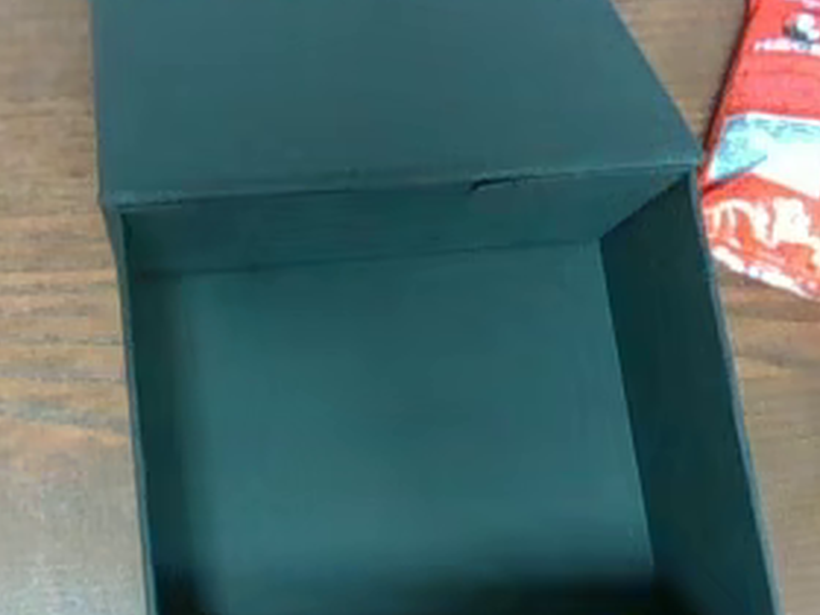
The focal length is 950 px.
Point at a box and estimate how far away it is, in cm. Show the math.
Position in the image: (461, 572)
Edge pixels: (127, 314), (707, 259)
Span in pixels = sqrt((707 - 127)^2 + (314 - 259)^2) = 583 px
Real span: about 21.2 cm
Depth = focal length * real span / span in pixels = 950 * 21.2 / 583 = 34.5 cm
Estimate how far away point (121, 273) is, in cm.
30.4
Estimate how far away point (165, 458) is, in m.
0.36
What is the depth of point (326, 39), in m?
0.35
